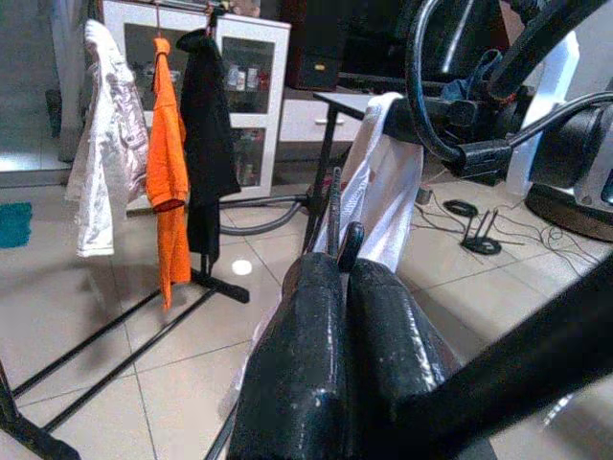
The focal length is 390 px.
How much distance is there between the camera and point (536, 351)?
5.4 cm

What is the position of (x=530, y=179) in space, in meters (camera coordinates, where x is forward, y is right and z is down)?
(0.211, 0.121, -0.027)

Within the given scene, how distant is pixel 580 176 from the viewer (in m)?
0.201

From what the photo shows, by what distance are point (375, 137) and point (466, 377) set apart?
183 millimetres

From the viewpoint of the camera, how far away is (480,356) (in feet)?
0.201

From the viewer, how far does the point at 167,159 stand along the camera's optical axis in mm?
838

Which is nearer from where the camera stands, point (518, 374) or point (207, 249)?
point (518, 374)

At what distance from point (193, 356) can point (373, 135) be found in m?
1.006

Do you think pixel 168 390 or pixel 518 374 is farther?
pixel 168 390

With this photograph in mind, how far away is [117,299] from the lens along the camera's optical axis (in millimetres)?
1200

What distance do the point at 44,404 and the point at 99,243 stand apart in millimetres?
501

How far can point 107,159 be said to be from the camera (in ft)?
2.522

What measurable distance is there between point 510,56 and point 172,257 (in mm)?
982

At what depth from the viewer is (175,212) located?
2.955 feet

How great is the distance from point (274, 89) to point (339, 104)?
572 mm

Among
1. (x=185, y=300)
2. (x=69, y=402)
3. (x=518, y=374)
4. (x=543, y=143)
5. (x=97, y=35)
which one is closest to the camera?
(x=518, y=374)

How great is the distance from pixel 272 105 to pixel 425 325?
5.434 ft

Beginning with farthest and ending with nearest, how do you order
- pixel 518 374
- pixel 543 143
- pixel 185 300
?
1. pixel 185 300
2. pixel 543 143
3. pixel 518 374

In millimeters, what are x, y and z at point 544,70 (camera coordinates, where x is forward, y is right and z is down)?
(195, 119, -81)

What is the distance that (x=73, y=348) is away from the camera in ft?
3.373

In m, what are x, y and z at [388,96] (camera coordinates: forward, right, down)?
(0.232, 0.047, -0.080)

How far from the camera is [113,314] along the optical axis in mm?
1146

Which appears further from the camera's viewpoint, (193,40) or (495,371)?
(193,40)
